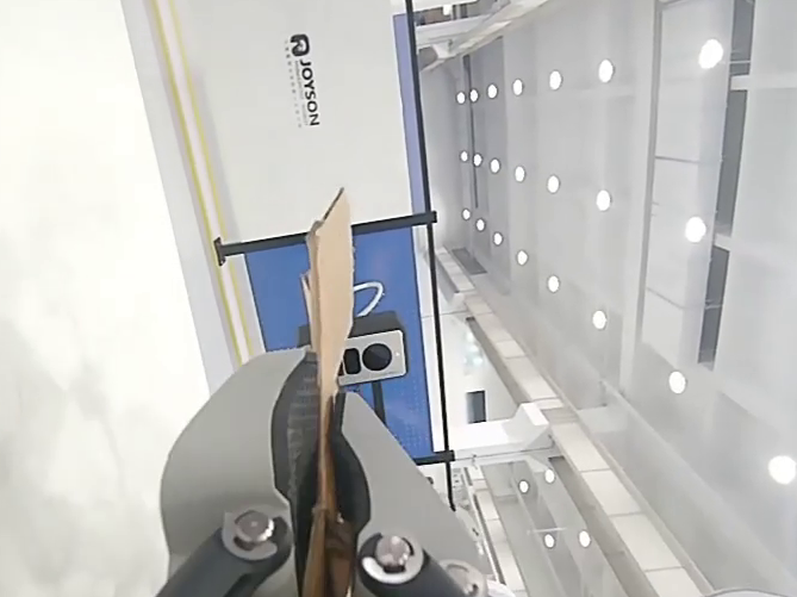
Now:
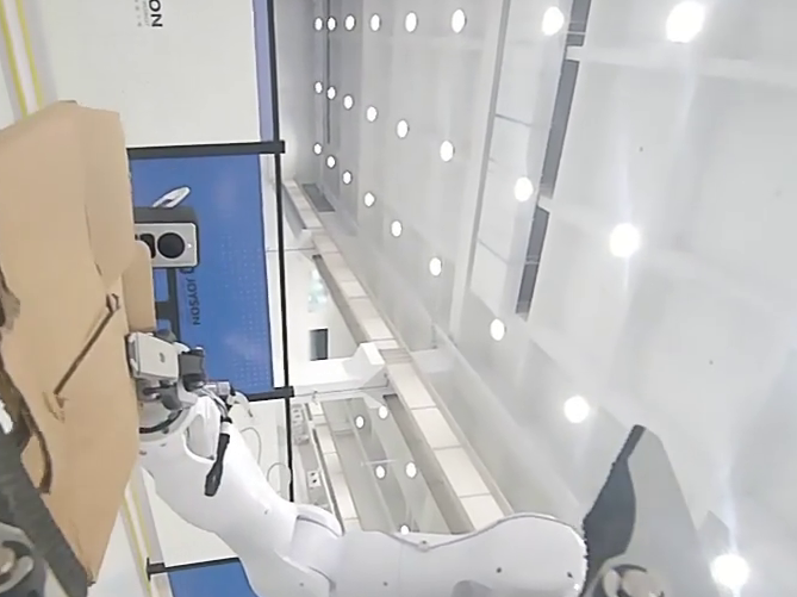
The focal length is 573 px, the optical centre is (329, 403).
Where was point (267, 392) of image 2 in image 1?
[427, 457]
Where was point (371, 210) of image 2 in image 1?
[524, 268]
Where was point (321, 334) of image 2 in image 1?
[477, 396]
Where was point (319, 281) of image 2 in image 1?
[474, 343]
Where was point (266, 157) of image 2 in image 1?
[418, 229]
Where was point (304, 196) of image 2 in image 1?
[454, 260]
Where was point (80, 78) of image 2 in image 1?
[249, 178]
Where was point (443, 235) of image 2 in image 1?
[606, 286]
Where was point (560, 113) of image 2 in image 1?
[730, 146]
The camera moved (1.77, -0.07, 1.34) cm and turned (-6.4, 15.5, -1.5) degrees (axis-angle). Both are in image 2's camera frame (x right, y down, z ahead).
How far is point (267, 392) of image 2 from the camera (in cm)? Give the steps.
Match in image 1: (427, 457)
Lens distortion: small
Without the rotation = (427, 457) rotated by (6.4, -15.5, 1.5) degrees = (270, 393)
Parallax in x = 270 - 267 = 3 px, too small to triangulate
Estimated depth ~ 363.2 cm
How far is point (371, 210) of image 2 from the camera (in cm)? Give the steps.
Match in image 1: (524, 268)
Lens distortion: small
Without the rotation = (524, 268) rotated by (6.4, -15.5, 1.5) degrees = (369, 210)
Parallax in x = 369 - 371 = -2 px, too small to triangulate
Estimated depth ~ 782.9 cm
